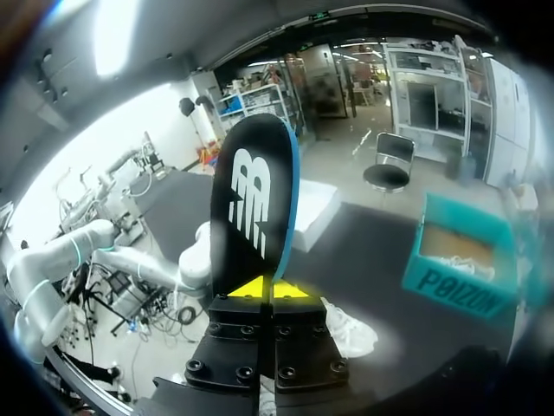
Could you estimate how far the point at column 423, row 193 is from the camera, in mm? 1566 millimeters from the camera.
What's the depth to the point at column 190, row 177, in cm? Its depth is about 171.2 centimeters.
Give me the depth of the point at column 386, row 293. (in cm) Approximately 41.2 centimeters.
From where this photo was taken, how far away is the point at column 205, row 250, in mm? 511 millimeters, roughly.
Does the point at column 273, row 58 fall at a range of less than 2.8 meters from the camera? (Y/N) N
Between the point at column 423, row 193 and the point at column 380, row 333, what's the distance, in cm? 199.3 centimeters or so.
